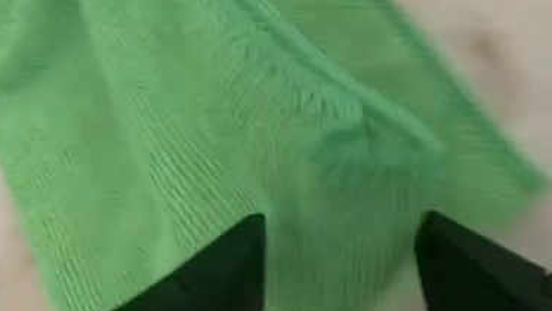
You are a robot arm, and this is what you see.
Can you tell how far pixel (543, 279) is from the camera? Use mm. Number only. 71
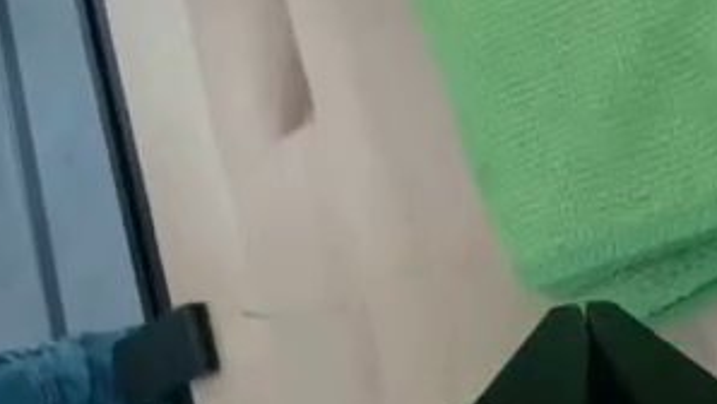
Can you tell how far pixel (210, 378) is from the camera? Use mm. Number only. 283
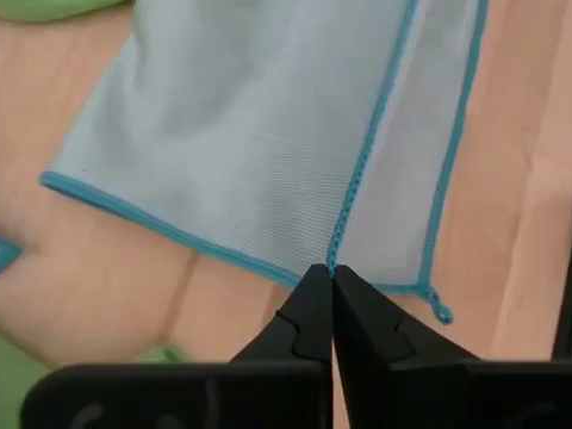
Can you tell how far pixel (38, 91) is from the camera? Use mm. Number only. 196
